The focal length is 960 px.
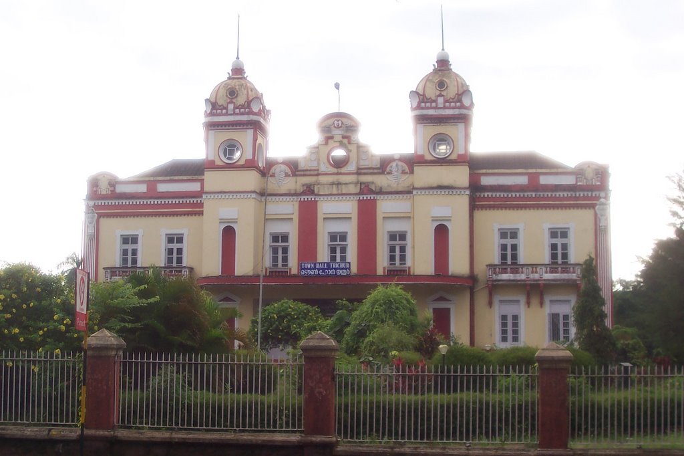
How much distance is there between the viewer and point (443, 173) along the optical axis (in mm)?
39406

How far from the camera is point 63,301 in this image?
22.0 m

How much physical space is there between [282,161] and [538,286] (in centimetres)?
1196

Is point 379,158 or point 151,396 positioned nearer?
point 151,396

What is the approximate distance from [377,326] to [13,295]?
1331 centimetres

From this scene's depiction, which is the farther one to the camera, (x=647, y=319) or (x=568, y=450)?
(x=647, y=319)

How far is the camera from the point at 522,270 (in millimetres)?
39031

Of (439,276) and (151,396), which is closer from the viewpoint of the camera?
(151,396)

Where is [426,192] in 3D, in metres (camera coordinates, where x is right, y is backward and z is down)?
(3.46, -39.38, -1.46)

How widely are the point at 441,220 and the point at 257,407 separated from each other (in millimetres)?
22827

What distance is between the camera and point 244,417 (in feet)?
57.8

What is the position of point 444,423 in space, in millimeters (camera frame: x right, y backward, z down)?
(1801, -16891, 3432)

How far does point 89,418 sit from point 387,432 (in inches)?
215

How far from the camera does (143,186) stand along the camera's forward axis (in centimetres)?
4262

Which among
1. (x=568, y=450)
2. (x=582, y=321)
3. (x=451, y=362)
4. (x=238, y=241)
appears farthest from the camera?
(x=238, y=241)

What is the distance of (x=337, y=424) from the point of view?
1748 centimetres

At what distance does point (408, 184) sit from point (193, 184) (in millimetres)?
9526

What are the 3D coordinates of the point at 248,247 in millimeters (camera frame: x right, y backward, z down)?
(-3892, -40156, 823)

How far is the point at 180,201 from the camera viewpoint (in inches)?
1658

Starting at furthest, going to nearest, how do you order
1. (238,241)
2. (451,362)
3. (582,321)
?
1. (238,241)
2. (582,321)
3. (451,362)

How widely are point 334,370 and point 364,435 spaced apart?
1334mm

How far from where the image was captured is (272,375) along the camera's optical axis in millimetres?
17719

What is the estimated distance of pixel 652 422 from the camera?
1661cm
